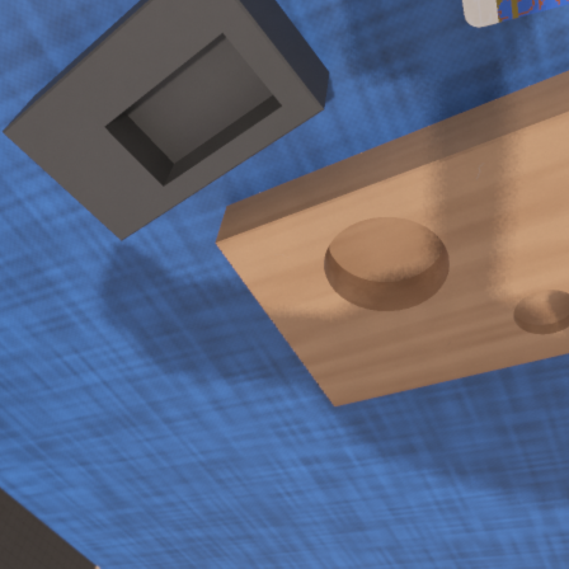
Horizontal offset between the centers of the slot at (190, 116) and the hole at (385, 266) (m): 0.057
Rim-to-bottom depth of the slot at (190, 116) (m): 0.010
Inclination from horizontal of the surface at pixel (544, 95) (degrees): 90
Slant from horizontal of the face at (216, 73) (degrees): 0
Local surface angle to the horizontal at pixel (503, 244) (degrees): 0
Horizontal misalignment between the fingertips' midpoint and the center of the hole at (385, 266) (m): 0.025
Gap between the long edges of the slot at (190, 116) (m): 0.018
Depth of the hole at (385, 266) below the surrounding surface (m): 0.011
